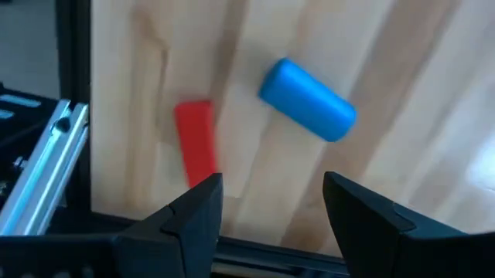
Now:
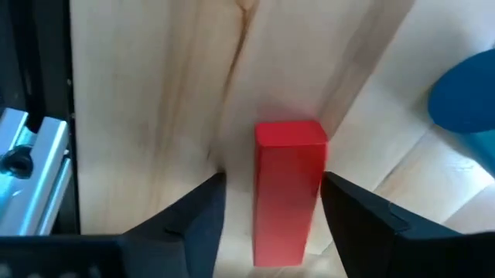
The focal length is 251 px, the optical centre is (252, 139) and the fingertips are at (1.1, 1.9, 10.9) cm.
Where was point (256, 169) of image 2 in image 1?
[178, 132]
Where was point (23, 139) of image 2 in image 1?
[67, 114]
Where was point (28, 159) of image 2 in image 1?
[68, 123]
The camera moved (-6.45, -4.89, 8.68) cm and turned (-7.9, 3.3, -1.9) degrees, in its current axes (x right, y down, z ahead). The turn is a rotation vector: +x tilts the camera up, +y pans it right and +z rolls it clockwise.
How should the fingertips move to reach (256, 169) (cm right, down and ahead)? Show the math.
Same point in image 1: (178, 132)
Lens distortion: small
Corrected for the turn = (178, 132) rotated by (7.9, -3.3, 1.9) degrees = (162, 94)
Disparity in x = 162 - 256 = -94 px
Pixels from centre = 162 - 252 = -90 px
Depth = (focal length * move right - pixels from centre * move ahead) / disparity = (251 * (-6.45) - (-90) * 8.68) / (-94) = (-1618.95 - (-781.2)) / (-94) = -837.75 / (-94) = 8.9 cm
Right of the camera = (x - centre x) * depth / focal length = (256 - 252) * 8.9 / 251 = 0.1 cm
Down from the camera = (y - centre y) * depth / focal length = (169 - 139) * 8.9 / 251 = 1.1 cm
From the fingertips = (right, down, depth) - fingertips = (0.1, 1.1, 8.9) - (1.1, 1.9, 10.9) = (-1.0, -0.8, -2.0) cm
Is that point where the fingertips would close? maybe
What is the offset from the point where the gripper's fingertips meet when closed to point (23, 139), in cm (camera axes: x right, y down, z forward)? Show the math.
Same point in image 1: (67, 114)
Lens distortion: small
Corrected for the turn = (67, 114) rotated by (7.9, -3.3, 1.9) degrees = (40, 69)
Disparity in y = 69 - 139 = -70 px
Pixels from centre = 69 - 139 = -70 px
Depth = (focal length * move down - pixels from centre * move ahead) / disparity = (251 * (-4.89) - (-70) * 8.68) / (-70) = (-1227.39 - (-607.6)) / (-70) = -619.79 / (-70) = 8.9 cm
Right of the camera = (x - centre x) * depth / focal length = (23 - 252) * 8.9 / 251 = -8.1 cm
Down from the camera = (y - centre y) * depth / focal length = (139 - 139) * 8.9 / 251 = 0.0 cm
From the fingertips = (right, down, depth) - fingertips = (-8.1, 0.0, 8.9) - (1.1, 1.9, 10.9) = (-9.2, -1.9, -2.0) cm
Is that point where the fingertips would close? no
